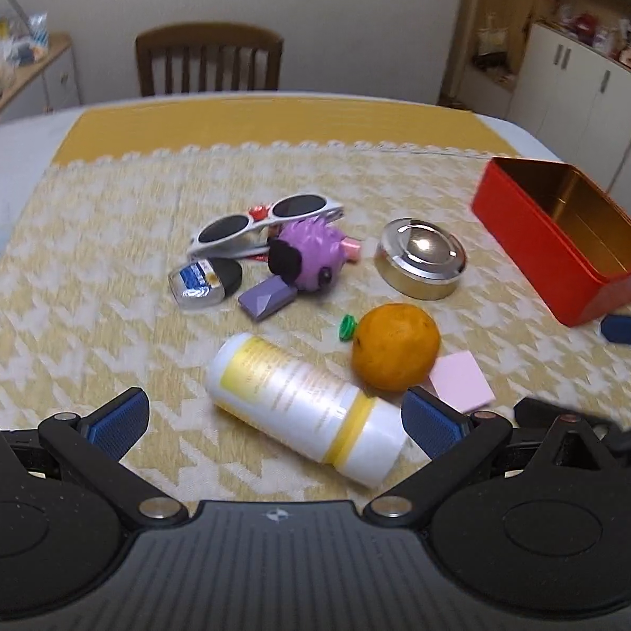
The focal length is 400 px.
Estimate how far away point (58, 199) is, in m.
0.35
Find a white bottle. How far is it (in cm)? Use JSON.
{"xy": [307, 402], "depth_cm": 18.3}
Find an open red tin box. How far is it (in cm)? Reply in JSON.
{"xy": [566, 246], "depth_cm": 26.3}
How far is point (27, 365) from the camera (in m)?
0.23
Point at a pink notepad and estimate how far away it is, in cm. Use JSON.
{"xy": [461, 382], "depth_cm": 23.0}
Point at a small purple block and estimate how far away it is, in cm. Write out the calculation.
Location: (267, 299)
Opposite edges: (244, 312), (288, 284)
Span in the image = sqrt((288 - 244)^2 + (312 - 284)^2) = 52 px
Real span ≈ 3.5 cm
Depth = focal length * real span / span in the image = 400 * 3.5 / 52 = 26.9 cm
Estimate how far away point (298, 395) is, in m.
0.18
